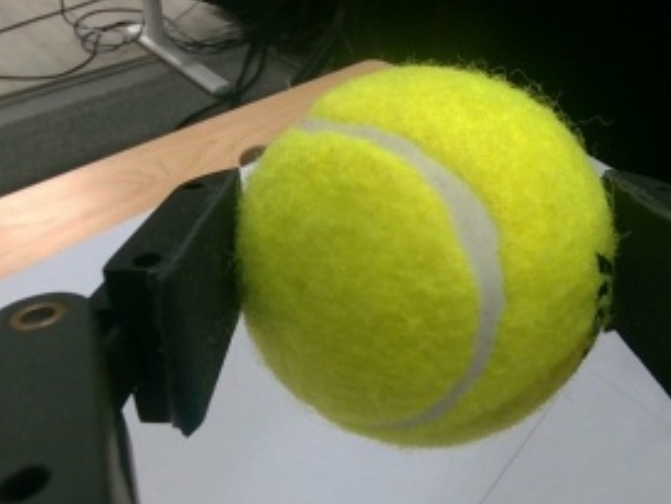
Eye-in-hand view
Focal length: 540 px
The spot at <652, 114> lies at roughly 1.00 m from the camera.
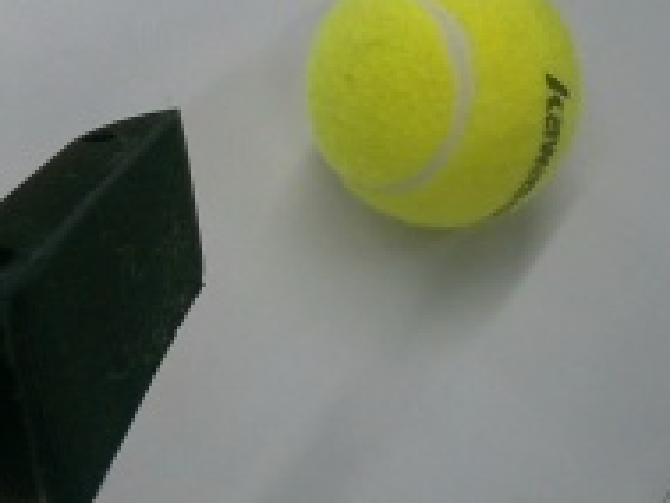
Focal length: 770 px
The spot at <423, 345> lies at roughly 0.19 m from the camera.
